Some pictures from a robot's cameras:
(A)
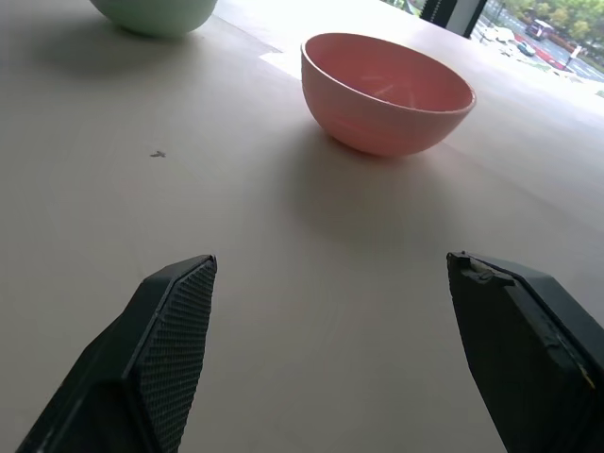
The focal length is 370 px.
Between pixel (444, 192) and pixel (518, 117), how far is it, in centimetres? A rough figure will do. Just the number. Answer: 22
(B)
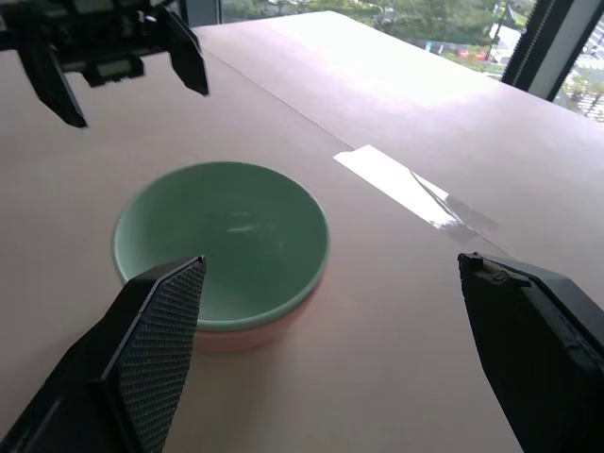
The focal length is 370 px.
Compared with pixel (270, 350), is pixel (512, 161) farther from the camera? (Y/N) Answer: Y.
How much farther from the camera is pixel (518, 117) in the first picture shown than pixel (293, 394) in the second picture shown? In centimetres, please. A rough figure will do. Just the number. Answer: 18
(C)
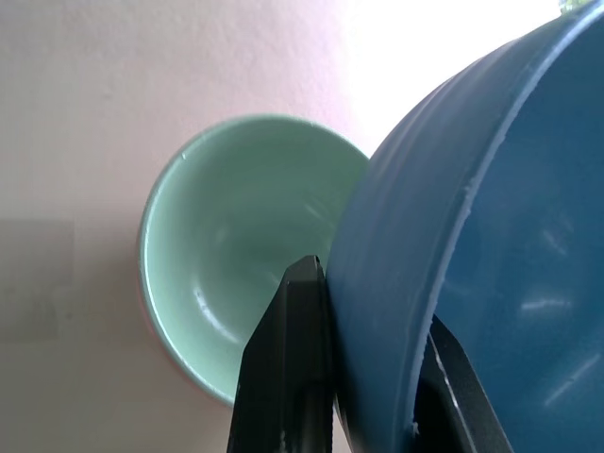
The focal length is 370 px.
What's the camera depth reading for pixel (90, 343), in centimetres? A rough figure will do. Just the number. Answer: 16
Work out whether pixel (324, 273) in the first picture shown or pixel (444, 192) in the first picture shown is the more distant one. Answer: pixel (444, 192) in the first picture shown
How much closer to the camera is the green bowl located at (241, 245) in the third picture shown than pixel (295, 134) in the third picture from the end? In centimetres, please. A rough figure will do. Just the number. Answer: 9
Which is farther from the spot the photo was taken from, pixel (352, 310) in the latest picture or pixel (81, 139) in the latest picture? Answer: pixel (81, 139) in the latest picture
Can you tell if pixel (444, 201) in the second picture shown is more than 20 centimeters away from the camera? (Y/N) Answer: Y.
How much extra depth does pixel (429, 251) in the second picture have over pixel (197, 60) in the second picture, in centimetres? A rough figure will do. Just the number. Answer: 8
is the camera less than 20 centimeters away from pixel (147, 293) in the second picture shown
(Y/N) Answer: Y.
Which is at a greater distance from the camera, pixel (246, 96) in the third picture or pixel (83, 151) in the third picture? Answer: pixel (246, 96) in the third picture
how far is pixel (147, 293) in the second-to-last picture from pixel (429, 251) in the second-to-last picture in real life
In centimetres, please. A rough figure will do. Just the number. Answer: 29
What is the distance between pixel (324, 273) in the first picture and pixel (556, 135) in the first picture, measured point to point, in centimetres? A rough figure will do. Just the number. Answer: 35
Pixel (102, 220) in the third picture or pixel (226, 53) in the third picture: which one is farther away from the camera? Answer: pixel (226, 53) in the third picture
